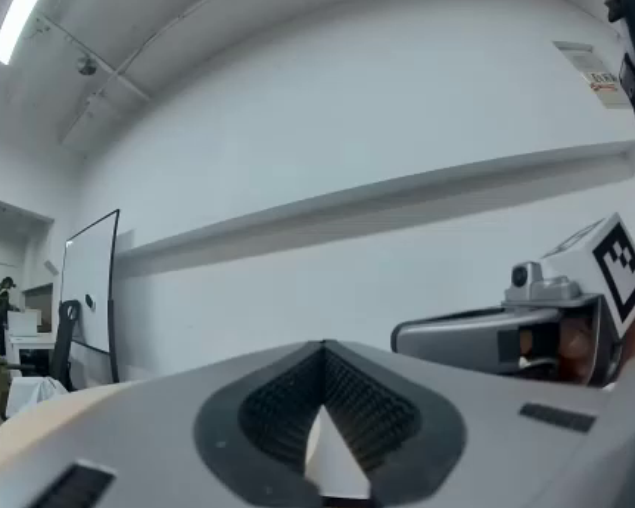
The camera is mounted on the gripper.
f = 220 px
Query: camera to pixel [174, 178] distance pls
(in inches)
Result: 47.5 inches.
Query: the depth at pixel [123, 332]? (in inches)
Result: 54.7 inches.
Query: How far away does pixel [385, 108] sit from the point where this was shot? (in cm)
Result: 85.3 centimetres.
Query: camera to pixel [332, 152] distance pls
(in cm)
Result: 89.1 centimetres.
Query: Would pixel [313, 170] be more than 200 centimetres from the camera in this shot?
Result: No.
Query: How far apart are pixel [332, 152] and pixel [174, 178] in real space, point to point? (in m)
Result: 1.011 metres.
